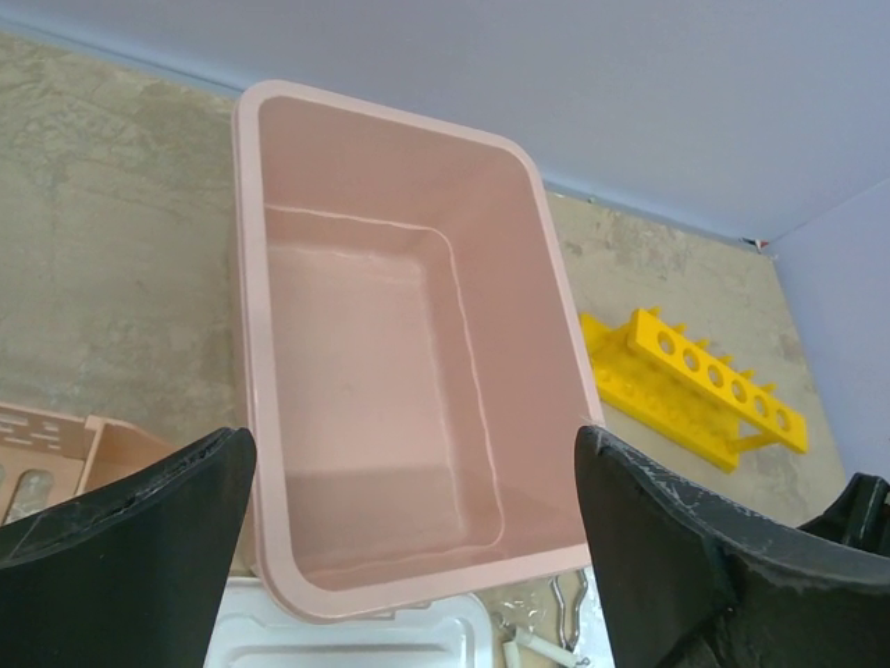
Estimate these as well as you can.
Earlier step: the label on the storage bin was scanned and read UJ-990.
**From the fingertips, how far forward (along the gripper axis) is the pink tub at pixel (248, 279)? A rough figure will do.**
approx. 13 centimeters

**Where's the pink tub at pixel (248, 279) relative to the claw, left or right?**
left

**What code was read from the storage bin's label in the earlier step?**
The code read from the label was UJ-990.

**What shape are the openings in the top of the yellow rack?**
Round

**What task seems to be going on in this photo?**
The gripper seems to be reaching toward or handling the pink plastic tub.

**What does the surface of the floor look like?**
Mottled and blotchy, like bare concrete

